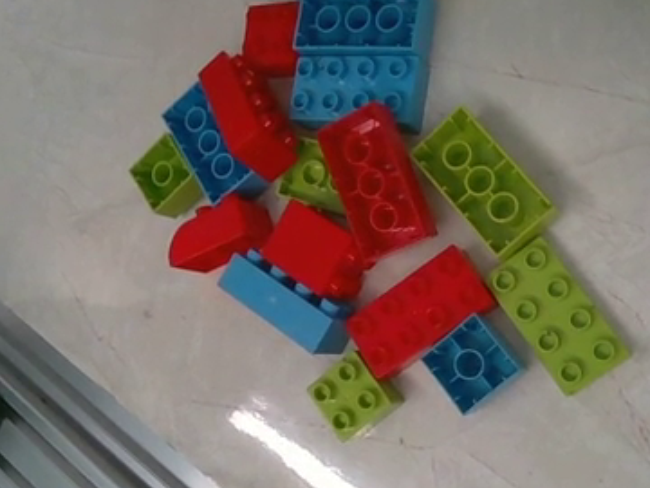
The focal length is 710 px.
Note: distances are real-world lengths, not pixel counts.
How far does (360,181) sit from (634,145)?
0.119 metres

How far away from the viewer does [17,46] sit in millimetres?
483

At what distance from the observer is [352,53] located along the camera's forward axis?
349mm

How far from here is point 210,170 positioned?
0.376 m

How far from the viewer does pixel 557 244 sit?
31.4 centimetres

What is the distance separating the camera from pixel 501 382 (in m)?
0.295

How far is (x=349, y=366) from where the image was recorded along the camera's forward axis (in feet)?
1.067

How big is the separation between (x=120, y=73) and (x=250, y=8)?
10.5 cm

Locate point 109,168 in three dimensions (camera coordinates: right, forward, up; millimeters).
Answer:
(-129, 434, 44)

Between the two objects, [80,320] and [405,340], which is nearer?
[405,340]

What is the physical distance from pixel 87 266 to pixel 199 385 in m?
0.108

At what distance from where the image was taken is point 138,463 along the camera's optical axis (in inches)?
15.73

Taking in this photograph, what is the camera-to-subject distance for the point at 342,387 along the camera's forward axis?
1.076ft

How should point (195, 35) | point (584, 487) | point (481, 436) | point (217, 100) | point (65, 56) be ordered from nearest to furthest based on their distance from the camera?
point (584, 487), point (481, 436), point (217, 100), point (195, 35), point (65, 56)

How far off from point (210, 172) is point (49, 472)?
0.699ft

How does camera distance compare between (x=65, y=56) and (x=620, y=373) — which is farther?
(x=65, y=56)

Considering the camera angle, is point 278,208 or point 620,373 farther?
point 278,208

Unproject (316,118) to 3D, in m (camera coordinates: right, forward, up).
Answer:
(-0.004, 0.355, 0.060)

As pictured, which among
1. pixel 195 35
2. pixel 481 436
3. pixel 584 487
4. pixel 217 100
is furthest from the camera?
pixel 195 35

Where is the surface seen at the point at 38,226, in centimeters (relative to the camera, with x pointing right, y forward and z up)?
(-18.0, 45.3, 1.0)

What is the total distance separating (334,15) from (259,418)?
8.09 inches

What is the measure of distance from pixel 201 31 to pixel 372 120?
14.6cm

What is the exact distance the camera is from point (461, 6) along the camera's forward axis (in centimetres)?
35.2
